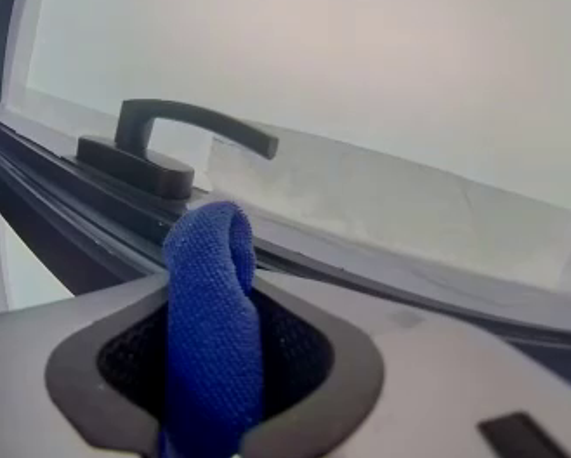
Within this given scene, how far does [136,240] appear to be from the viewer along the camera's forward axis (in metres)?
0.14

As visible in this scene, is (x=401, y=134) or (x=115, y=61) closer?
(x=401, y=134)

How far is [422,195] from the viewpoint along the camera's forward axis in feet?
0.51

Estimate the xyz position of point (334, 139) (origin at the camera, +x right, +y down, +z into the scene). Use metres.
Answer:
(0.032, -0.054, 0.158)

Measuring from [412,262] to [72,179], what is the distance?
0.24 m

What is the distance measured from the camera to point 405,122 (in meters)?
0.14

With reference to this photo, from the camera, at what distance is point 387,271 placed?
0.503 ft

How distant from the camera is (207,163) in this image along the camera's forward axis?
0.609ft

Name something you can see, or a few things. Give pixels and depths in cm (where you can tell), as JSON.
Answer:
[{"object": "blue terry cloth", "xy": [214, 318]}, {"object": "black lever handle", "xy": [203, 118], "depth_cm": 14.2}]

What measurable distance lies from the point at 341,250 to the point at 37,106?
40.9 cm

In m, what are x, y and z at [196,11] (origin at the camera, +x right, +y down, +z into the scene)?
(-0.062, -0.165, 0.145)

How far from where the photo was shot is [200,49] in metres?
0.16

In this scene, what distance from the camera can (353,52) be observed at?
0.14 meters

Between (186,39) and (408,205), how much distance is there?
200 mm

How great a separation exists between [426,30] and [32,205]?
0.30 meters

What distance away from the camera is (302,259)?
0.15 metres

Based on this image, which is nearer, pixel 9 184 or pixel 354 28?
pixel 354 28
